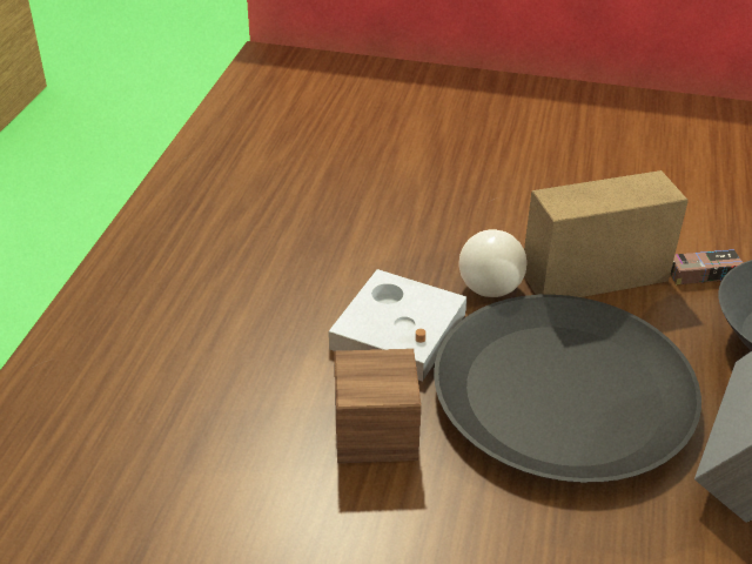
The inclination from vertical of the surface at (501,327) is 62°.
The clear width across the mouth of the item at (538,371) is 19.2 centimeters.
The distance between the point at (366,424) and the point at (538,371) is 16.7 centimeters.
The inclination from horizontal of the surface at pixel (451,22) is 90°.
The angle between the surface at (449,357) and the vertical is 57°.
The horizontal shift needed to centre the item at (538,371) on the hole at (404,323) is 13.3 centimeters.
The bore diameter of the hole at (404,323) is 1.7 centimeters.
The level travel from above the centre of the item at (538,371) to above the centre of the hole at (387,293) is 16.4 centimeters.
